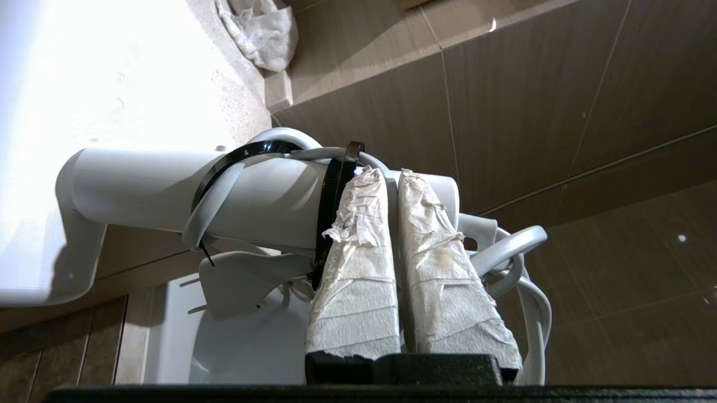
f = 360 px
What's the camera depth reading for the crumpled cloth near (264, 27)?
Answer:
about 58.3 cm
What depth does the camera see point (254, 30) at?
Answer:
about 58.2 cm
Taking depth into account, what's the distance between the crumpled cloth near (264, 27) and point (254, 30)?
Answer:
about 1.7 cm
